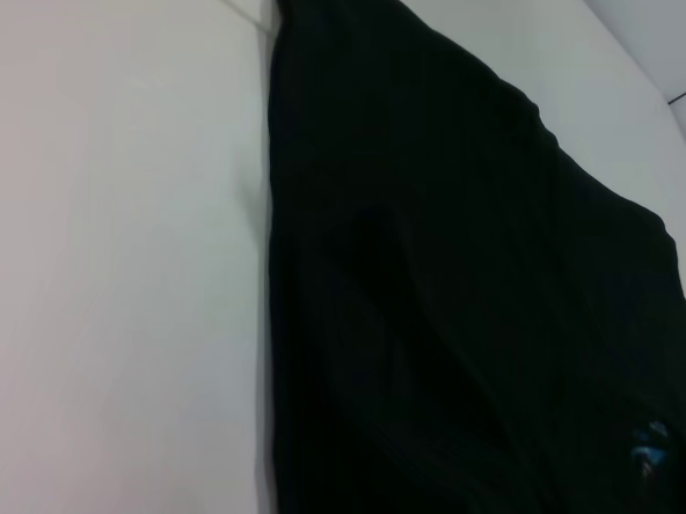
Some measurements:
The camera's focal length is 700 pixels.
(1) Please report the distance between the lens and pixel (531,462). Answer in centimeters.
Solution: 33.2
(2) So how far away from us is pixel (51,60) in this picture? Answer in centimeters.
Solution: 23.5
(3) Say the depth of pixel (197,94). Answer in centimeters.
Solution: 28.3
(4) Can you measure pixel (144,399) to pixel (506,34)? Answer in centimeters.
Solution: 55.4
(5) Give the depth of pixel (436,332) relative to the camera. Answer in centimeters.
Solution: 31.4
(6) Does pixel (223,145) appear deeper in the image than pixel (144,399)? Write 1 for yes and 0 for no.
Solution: 1
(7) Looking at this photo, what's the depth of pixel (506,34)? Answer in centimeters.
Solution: 65.4
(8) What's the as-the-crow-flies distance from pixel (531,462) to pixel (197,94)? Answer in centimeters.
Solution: 22.3
